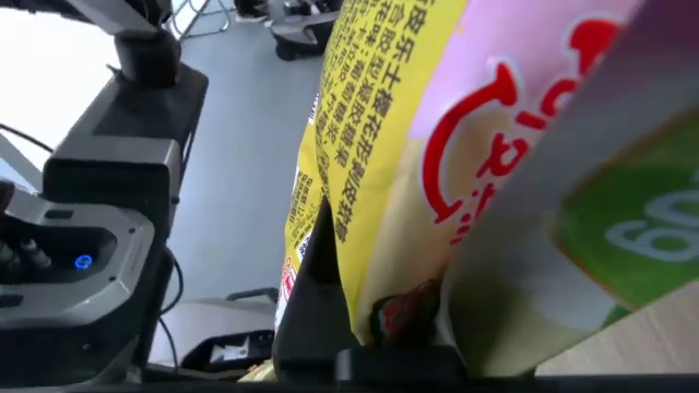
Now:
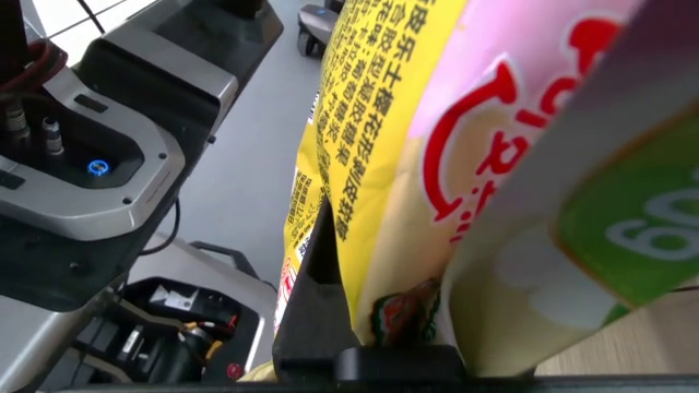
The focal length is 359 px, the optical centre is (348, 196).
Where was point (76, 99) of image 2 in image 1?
[46, 215]
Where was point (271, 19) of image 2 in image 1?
[191, 77]
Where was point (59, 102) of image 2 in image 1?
[31, 223]
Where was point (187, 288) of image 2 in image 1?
[237, 338]
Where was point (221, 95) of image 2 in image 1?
[166, 160]
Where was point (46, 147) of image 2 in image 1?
[35, 263]
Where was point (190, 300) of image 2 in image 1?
[245, 348]
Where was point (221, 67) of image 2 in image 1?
[158, 137]
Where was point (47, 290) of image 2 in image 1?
[69, 372]
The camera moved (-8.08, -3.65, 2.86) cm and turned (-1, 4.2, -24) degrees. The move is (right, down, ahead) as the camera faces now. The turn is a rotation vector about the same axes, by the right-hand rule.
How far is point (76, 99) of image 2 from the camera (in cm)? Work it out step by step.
In image 1: (46, 215)
Lens distortion: small
Without the rotation = (46, 215) rotated by (1, -4.2, 24) degrees = (19, 71)
Parallax in x = 19 - 76 = -57 px
Pixels from centre = 19 - 348 = -329 px
Depth = (focal length * move right - pixels from centre * move ahead) / parallax = (359 * (-8.08) - (-329) * 2.86) / (-57) = (-2900.72 - (-940.94)) / (-57) = -1959.78 / (-57) = 34.4 cm
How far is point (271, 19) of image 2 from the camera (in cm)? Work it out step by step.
In image 1: (191, 77)
Lens distortion: small
Without the rotation = (191, 77) rotated by (1, -4.2, 24) degrees = (225, 5)
Parallax in x = 225 - 271 = -46 px
Pixels from centre = 225 - 348 = -123 px
Depth = (focal length * move right - pixels from centre * move ahead) / parallax = (359 * (-8.08) - (-123) * 2.86) / (-46) = (-2900.72 - (-351.78)) / (-46) = -2548.94 / (-46) = 55.4 cm
